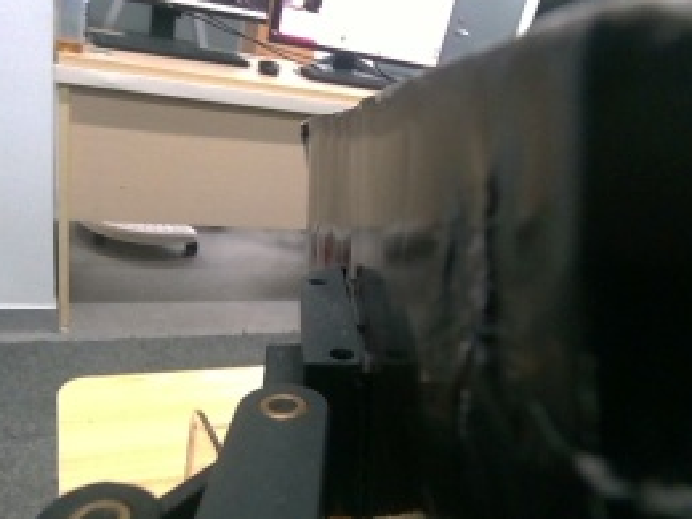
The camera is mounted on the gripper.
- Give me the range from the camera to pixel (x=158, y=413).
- 0.50 m
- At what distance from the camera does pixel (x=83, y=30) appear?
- 1.38 m
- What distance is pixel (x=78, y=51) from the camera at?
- 1.38 m
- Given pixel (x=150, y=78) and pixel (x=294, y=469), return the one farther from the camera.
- pixel (x=150, y=78)
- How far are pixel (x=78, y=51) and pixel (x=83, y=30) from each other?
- 0.05 m
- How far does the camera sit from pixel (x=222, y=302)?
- 1.90 m
